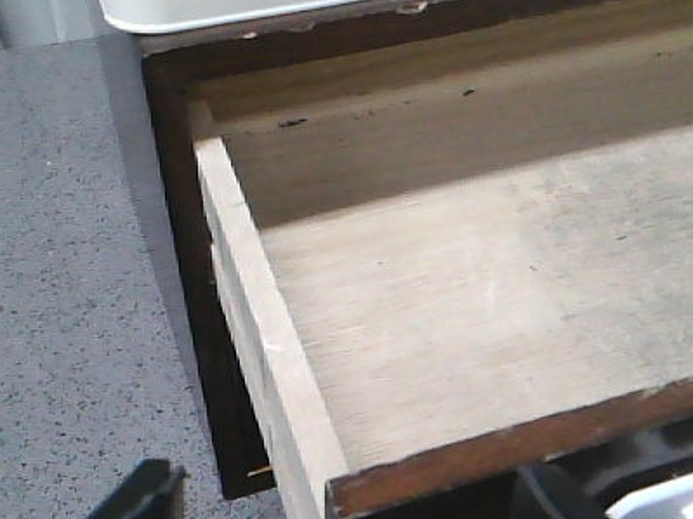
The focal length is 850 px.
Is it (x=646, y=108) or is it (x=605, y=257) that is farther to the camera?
(x=646, y=108)

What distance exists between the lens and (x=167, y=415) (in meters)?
0.412

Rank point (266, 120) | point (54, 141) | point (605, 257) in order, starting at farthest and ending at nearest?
point (54, 141)
point (266, 120)
point (605, 257)

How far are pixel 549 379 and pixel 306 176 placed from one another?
0.132 metres

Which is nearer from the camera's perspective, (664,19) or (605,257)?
(605,257)

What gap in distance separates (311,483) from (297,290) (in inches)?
5.50

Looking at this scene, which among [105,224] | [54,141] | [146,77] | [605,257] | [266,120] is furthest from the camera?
[54,141]

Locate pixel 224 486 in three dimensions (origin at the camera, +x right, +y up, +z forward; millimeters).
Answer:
(-52, -98, 367)

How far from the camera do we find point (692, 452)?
0.588 ft

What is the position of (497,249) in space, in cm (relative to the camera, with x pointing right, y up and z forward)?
(5.6, 0.4, 31.8)

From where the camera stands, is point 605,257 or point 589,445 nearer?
point 589,445

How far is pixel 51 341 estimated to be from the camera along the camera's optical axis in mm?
454

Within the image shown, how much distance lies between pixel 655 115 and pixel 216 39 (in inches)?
8.49

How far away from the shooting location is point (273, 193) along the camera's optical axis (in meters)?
0.342

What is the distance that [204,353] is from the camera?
1.038 ft

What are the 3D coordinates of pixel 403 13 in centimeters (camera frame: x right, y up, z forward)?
(1.7, 7.5, 26.3)

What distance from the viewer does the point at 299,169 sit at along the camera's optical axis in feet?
1.155

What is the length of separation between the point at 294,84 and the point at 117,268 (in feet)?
0.639

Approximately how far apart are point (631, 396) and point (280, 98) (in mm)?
228

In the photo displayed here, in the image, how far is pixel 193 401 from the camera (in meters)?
0.413

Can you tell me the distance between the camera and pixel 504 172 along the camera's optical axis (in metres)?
0.350

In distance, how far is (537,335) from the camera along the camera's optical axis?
288 millimetres

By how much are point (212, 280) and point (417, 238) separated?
0.079m
